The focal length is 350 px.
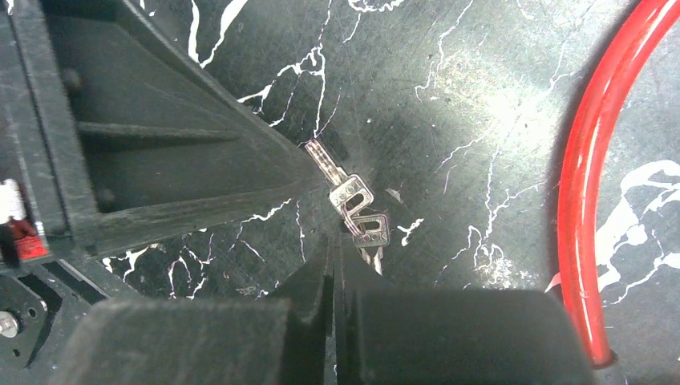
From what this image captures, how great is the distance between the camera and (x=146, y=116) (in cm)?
9.6

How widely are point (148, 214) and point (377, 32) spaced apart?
11.8cm

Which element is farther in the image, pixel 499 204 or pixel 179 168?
pixel 499 204

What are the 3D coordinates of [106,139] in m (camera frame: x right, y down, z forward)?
(-0.057, -0.014, 0.084)

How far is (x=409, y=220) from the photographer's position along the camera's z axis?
16.3 cm

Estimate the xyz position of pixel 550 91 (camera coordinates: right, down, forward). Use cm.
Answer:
(8.4, -4.2, 13.9)

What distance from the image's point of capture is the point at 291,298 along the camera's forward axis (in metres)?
0.078

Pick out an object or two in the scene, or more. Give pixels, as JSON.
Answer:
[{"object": "ring", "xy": [350, 222]}]

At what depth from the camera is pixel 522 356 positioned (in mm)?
30

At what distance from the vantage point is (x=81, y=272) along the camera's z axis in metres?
0.220

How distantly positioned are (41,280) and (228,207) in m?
0.217

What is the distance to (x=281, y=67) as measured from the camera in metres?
0.162

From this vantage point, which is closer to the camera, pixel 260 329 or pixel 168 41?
pixel 260 329

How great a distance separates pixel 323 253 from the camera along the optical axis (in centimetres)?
11.6

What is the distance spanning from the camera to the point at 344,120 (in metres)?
0.160

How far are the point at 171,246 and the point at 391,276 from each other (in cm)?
12.6

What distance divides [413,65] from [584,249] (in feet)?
0.332

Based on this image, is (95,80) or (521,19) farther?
(521,19)
